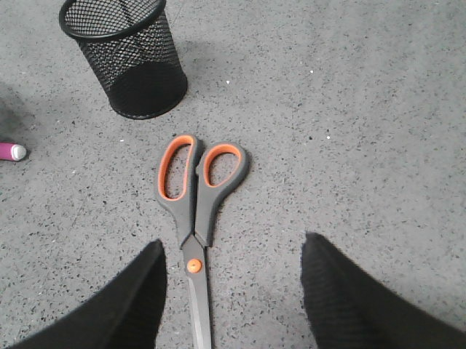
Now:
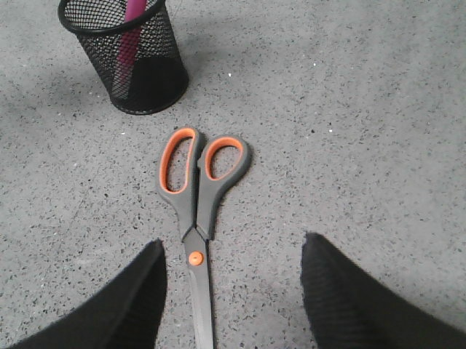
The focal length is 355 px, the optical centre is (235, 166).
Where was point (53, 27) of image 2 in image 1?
[52, 34]
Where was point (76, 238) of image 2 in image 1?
[75, 245]
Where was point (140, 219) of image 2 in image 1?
[138, 226]
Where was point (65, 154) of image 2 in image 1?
[64, 161]
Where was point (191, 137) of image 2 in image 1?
[189, 144]
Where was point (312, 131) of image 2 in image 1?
[310, 137]
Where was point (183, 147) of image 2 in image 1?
[182, 154]
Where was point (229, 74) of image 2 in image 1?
[227, 81]
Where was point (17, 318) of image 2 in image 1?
[15, 326]
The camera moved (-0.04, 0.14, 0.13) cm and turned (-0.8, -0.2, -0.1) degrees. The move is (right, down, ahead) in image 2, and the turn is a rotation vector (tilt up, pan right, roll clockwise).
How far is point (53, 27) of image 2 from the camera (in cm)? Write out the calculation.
Same point in image 1: (52, 34)
Lens distortion: small
Corrected for the turn = (52, 34) rotated by (0.8, 0.2, 0.1) degrees = (53, 28)
Disparity in y = 28 − 27 = 1 px, too small to triangulate
Estimated depth ≈ 45.8 cm
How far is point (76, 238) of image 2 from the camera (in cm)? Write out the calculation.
Same point in image 1: (75, 245)
Lens distortion: small
Corrected for the turn = (75, 245) rotated by (0.8, 0.2, 0.1) degrees = (77, 239)
Disparity in x = 77 − 76 = 1 px, too small to triangulate
Estimated depth ≈ 28.2 cm
